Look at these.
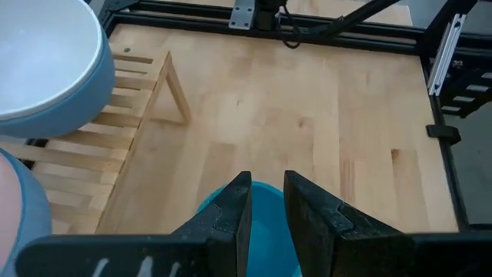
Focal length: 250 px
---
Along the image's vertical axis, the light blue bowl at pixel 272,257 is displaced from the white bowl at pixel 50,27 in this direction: down.
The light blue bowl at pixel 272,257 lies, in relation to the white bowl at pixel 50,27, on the right side of it in the image.
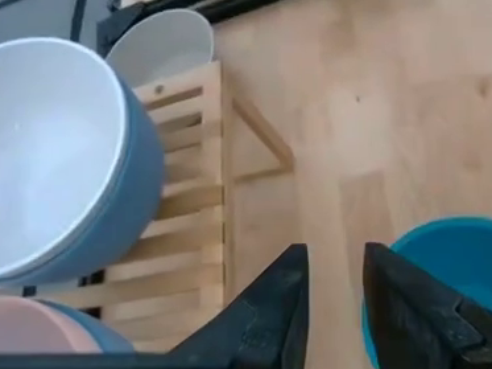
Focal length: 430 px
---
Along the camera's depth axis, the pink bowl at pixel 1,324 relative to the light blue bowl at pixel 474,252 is closer.
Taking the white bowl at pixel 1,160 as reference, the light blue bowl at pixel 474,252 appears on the right side in the photo.
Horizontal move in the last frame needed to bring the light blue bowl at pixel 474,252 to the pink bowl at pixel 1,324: left.
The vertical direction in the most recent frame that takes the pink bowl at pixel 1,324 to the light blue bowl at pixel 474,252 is up.
